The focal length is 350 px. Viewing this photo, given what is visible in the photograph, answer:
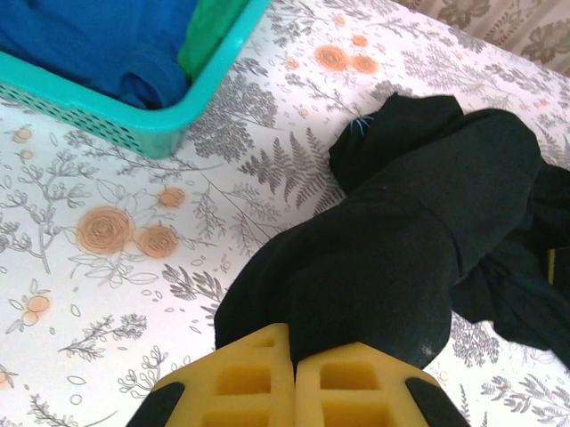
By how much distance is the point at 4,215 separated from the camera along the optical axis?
253 mm

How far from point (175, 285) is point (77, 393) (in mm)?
91

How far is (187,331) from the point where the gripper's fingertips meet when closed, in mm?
183

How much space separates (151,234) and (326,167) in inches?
6.71

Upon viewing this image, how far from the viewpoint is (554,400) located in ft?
0.980

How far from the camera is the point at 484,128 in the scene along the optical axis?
235 mm

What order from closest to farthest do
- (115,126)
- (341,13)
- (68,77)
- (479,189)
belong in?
1. (479,189)
2. (115,126)
3. (68,77)
4. (341,13)

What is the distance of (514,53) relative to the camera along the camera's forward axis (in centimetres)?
51.8

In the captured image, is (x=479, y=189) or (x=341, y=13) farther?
(x=341, y=13)

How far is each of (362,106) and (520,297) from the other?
243 millimetres

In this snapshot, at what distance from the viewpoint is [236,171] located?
314mm

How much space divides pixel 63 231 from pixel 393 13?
0.470 m

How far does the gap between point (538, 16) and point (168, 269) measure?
1.872ft

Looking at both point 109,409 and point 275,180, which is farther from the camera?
point 275,180

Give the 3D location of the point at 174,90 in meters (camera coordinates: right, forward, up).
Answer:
(-0.073, 0.220, 0.079)

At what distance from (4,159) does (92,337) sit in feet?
0.519

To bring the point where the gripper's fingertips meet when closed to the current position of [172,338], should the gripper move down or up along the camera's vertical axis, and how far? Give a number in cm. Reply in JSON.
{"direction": "down", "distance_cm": 5.5}

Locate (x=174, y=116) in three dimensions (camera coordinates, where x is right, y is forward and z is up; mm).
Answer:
(-66, 200, 56)

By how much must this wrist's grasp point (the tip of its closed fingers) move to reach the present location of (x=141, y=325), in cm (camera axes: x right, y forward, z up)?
(-10.7, 15.3, -4.5)

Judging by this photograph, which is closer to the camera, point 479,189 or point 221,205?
point 479,189

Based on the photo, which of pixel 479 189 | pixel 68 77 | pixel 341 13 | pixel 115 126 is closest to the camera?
pixel 479 189

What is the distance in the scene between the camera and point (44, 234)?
254 mm

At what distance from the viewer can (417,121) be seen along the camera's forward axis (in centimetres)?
27.3

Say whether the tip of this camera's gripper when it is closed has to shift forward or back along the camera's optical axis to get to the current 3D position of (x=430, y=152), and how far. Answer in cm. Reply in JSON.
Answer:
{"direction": "forward", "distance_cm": 12.5}

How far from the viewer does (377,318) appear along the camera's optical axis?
0.299 ft

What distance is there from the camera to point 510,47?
51.2cm

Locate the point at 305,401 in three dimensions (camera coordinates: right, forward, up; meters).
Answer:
(0.003, 0.058, -0.031)
